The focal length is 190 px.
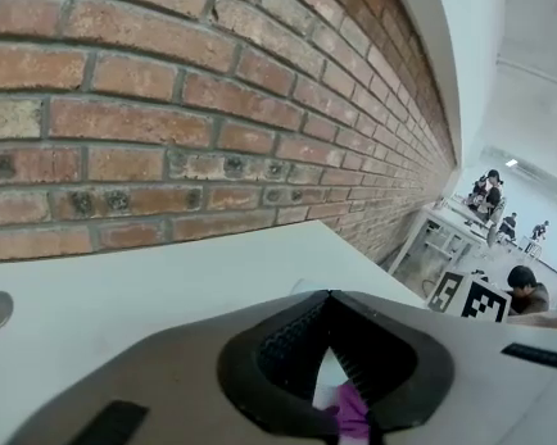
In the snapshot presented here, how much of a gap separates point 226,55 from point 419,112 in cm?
88.0

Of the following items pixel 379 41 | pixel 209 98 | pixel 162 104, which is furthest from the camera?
pixel 379 41

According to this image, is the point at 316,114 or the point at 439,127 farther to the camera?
the point at 439,127

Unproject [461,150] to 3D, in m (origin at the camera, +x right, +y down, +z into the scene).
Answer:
(1.858, -0.716, 1.344)

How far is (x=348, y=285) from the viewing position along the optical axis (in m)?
0.414

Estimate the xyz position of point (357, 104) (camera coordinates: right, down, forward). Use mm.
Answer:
(201, -319, 431)

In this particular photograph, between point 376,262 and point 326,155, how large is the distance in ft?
4.985

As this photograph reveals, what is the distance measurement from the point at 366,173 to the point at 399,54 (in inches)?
17.18

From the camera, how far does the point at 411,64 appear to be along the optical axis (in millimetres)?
439

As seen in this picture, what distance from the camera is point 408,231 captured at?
204.8 centimetres

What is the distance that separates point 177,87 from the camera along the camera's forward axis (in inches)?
8.99

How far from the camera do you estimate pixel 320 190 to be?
547 millimetres

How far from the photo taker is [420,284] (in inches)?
70.04

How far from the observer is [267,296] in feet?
1.138

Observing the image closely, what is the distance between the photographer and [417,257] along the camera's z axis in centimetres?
220.0

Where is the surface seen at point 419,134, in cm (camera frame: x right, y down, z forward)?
(72.6, -46.4, 77.6)

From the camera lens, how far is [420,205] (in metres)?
1.789

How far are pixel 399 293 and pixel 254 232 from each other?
0.396 m

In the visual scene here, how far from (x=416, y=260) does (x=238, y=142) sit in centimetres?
266.5

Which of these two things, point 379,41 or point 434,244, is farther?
point 434,244

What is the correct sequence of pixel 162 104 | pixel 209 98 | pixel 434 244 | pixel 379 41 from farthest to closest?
pixel 434 244
pixel 379 41
pixel 209 98
pixel 162 104

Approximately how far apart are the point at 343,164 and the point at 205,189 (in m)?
0.395

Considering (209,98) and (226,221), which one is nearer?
(209,98)
